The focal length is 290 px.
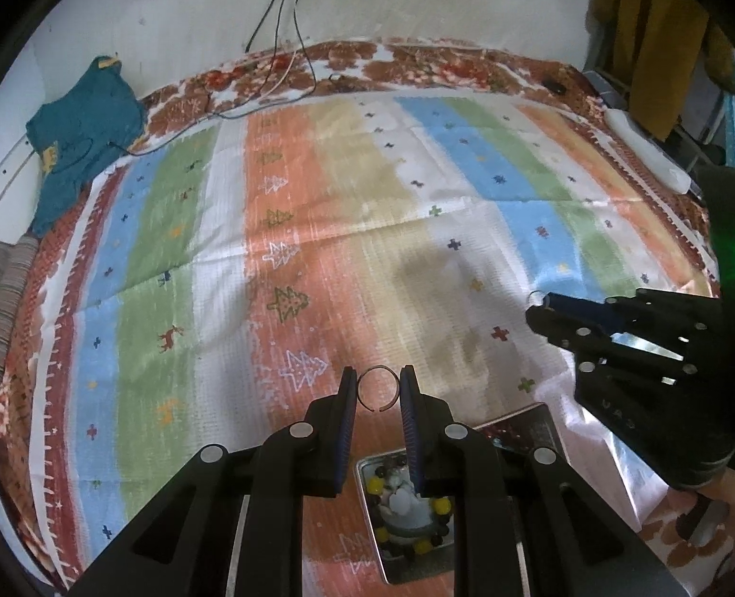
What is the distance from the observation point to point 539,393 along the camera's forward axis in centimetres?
22.4

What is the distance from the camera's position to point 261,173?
38.2 cm

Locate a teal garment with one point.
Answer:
(81,133)

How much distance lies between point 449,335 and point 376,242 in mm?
129

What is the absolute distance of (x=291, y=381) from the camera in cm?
23.6

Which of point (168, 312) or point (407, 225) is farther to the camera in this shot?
point (407, 225)

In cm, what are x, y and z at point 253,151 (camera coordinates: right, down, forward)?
(-18.8, -24.2, 41.2)

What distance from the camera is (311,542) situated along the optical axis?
0.162m

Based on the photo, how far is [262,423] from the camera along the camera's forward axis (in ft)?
0.702

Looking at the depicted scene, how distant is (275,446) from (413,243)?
28.0 centimetres

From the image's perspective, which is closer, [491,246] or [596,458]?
[596,458]

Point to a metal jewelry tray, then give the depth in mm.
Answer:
[404, 508], 181 mm

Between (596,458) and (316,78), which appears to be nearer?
(596,458)

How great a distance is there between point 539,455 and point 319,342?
21.8 centimetres

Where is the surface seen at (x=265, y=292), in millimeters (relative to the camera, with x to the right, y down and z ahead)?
(-103, -6, 282)

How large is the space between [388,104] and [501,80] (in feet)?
1.509

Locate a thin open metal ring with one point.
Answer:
[378,390]

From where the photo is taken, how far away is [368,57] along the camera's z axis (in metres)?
0.619

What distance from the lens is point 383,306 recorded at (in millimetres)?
281

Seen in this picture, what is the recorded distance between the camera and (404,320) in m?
0.274
